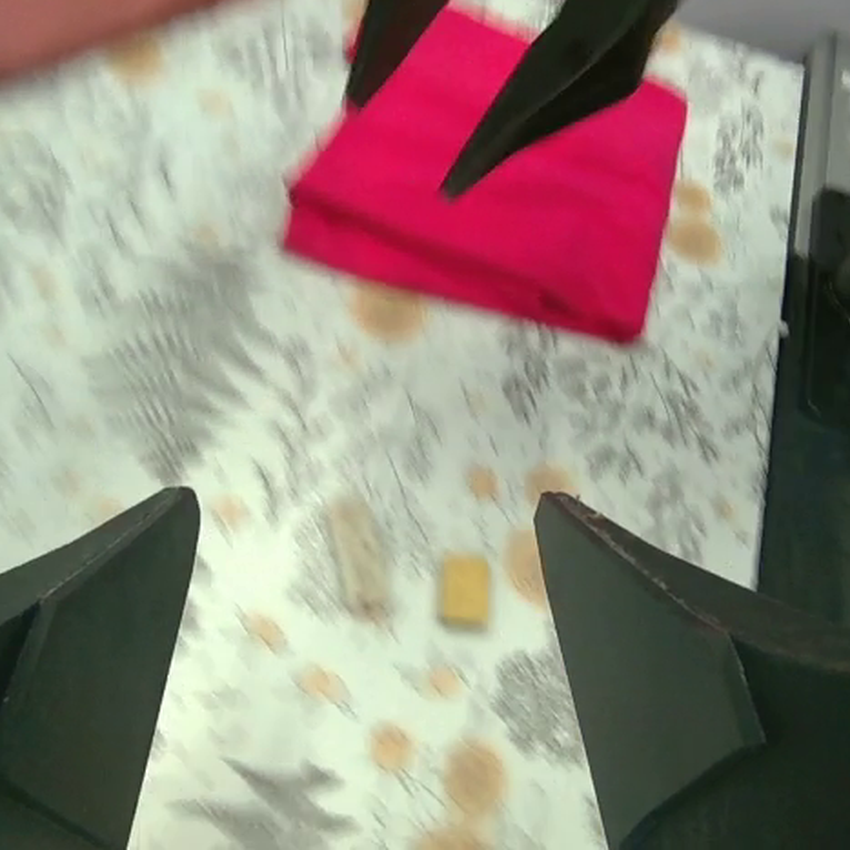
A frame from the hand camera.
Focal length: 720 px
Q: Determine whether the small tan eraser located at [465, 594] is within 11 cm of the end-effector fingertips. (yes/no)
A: No.
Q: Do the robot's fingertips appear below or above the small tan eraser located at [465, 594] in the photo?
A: Above.
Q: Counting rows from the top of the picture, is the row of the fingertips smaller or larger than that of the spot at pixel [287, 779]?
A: Smaller.
